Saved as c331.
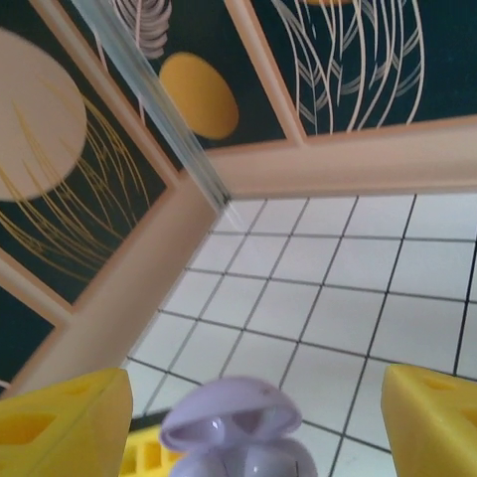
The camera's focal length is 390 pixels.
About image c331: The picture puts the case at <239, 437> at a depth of 4.8 in.
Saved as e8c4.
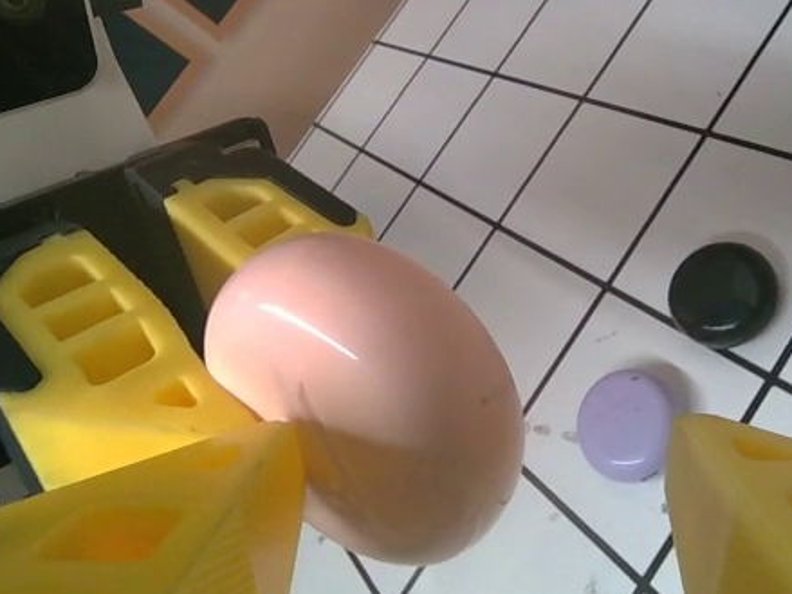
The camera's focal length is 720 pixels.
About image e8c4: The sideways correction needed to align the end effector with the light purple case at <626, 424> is 2.6 in right.
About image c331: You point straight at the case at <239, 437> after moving 0.2 in left and 1.5 in down.
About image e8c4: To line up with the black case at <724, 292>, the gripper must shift right.
